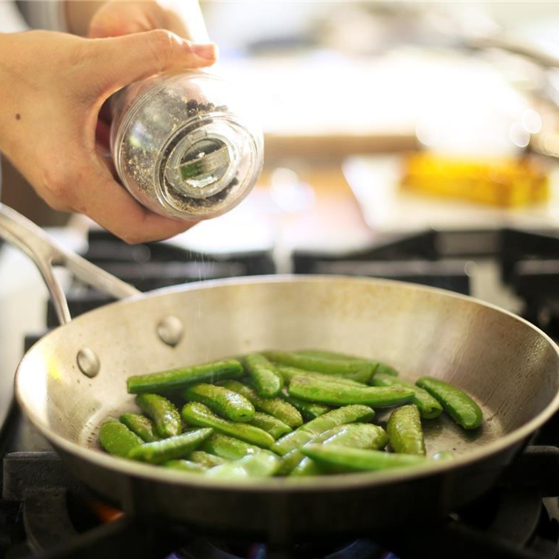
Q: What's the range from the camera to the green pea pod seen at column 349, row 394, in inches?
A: 19.6
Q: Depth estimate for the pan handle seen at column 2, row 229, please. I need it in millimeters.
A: 554
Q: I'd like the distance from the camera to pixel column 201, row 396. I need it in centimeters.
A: 51.1
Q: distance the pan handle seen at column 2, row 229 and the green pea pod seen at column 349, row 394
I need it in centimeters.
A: 18.6
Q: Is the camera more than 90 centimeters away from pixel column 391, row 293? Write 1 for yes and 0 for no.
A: 0
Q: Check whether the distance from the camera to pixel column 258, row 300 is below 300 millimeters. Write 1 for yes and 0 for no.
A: 0
